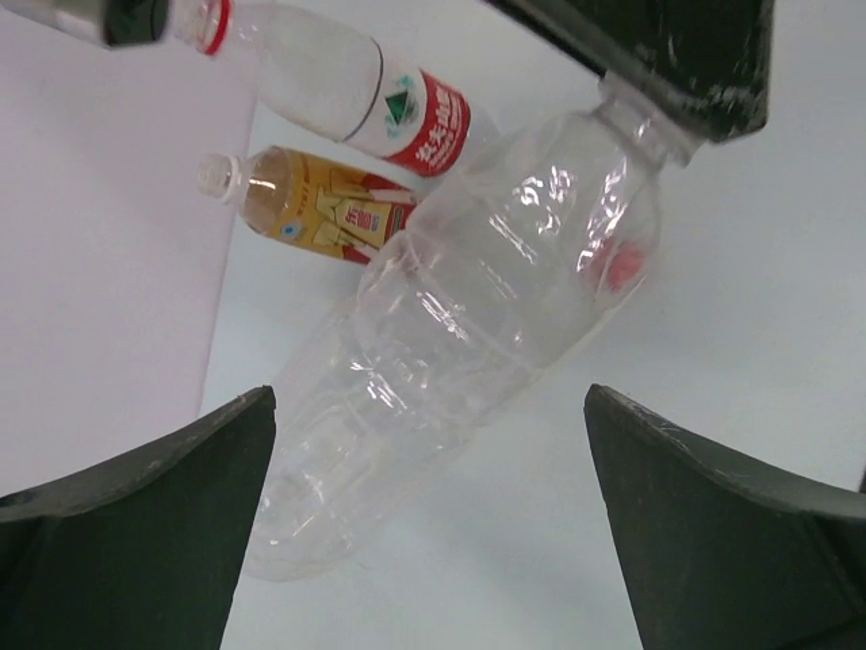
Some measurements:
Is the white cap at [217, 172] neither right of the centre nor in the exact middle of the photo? Yes
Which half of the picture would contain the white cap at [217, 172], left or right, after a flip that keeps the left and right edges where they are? Left
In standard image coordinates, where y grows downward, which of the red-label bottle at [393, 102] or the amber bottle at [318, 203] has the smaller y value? The red-label bottle
